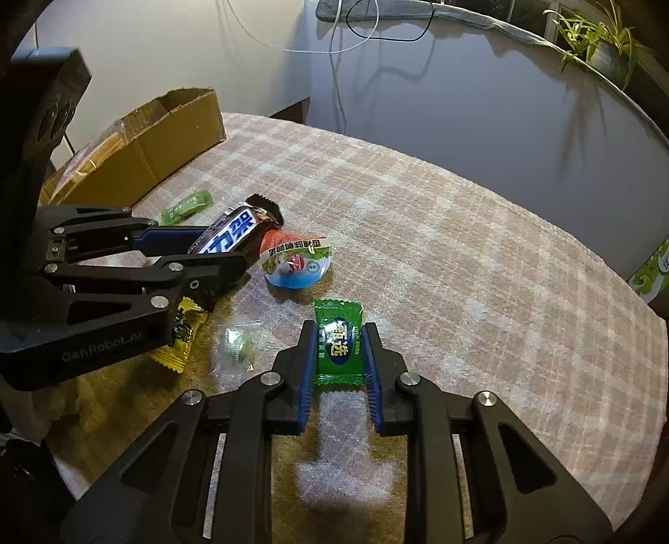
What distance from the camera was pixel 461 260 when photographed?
15.6 centimetres

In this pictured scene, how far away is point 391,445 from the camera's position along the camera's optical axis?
97mm

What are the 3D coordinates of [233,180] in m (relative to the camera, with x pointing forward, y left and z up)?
(0.206, 0.091, 0.075)

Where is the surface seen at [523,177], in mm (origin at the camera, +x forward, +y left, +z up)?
(484, -459, 213)

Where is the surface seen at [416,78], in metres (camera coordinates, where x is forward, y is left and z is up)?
(0.471, -0.189, 0.438)

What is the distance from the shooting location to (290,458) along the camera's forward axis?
9.3cm

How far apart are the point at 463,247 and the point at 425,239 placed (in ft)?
0.09

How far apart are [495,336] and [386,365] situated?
3.30 inches

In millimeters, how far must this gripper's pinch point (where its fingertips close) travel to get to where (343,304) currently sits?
16

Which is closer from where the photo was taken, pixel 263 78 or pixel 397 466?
pixel 397 466

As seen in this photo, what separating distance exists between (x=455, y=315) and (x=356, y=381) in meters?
0.07

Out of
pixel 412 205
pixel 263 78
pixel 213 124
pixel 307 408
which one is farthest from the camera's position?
pixel 263 78

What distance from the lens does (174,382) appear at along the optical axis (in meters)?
0.11

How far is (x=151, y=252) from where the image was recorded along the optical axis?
12.4 cm

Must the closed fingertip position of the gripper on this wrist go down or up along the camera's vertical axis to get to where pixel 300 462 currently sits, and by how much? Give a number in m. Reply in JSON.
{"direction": "down", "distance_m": 0.055}

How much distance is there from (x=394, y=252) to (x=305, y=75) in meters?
0.70

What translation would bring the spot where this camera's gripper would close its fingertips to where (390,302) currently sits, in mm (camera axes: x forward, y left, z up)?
(11, -29, 15)

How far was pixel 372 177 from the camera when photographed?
20.4cm

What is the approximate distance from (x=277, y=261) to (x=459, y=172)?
0.62m

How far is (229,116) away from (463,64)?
48.9 centimetres

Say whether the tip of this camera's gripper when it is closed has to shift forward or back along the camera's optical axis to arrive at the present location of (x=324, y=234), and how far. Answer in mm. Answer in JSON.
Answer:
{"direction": "forward", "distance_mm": 39}

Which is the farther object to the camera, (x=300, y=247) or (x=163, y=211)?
(x=163, y=211)

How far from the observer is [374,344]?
10.0cm

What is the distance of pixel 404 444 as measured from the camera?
97 mm

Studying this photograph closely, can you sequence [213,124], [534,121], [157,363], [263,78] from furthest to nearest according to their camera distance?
[263,78] > [534,121] > [213,124] > [157,363]

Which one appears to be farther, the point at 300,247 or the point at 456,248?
the point at 456,248

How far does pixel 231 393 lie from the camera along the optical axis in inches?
2.89
